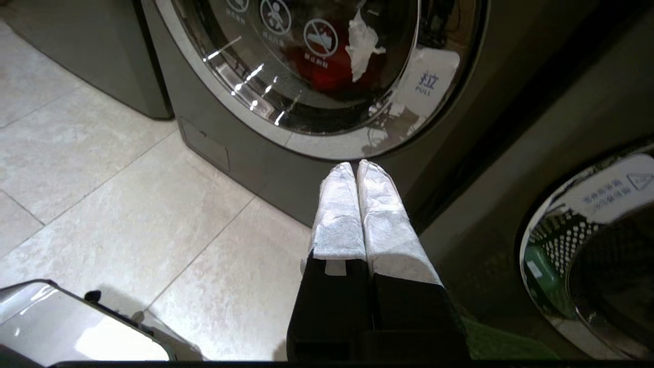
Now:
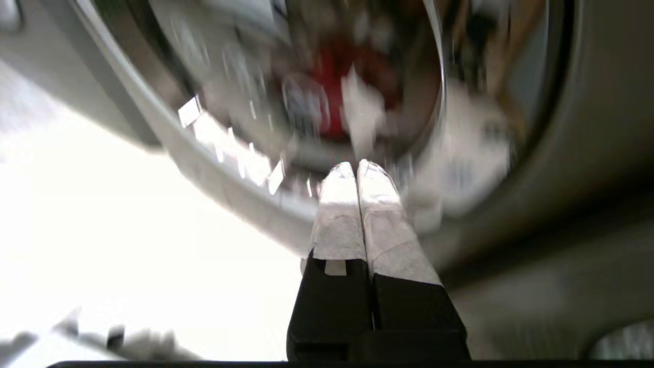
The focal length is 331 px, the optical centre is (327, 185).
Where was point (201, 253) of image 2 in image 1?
[200, 210]
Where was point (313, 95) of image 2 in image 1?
[328, 36]
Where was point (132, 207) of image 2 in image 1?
[137, 167]
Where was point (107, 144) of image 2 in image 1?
[116, 112]
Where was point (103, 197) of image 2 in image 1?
[111, 156]
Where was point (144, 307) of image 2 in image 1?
[144, 252]
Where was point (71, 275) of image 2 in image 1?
[76, 220]
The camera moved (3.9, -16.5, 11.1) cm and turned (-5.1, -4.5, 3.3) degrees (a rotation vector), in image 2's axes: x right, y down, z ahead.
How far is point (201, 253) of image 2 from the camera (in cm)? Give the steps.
In image 1: (200, 210)
Lens distortion: small
With the camera's turn undone = (200, 210) rotated by (5.1, 4.5, -3.3) degrees = (230, 187)
Shift in y = 187 - 253 = -66 px
Pixels from centre = 187 - 185 = 2 px
Depth = (focal length * move down - pixels from centre * move ahead) / shift = (331 * (-16.5) - 2 * 11.1) / (-66) = (-5461.5 - 22.2) / (-66) = -5483.7 / (-66) = 83.1 cm
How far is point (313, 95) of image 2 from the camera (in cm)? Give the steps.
In image 1: (328, 36)
Lens distortion: small
With the camera's turn undone = (328, 36) rotated by (5.1, 4.5, -3.3) degrees = (345, -2)
Shift in y = -2 - 95 = -97 px
Pixels from centre = -2 - 185 = -187 px
Depth = (focal length * move down - pixels from centre * move ahead) / shift = (331 * (-16.5) - (-187) * 11.1) / (-97) = (-5461.5 - (-2075.7)) / (-97) = -3385.8 / (-97) = 34.9 cm
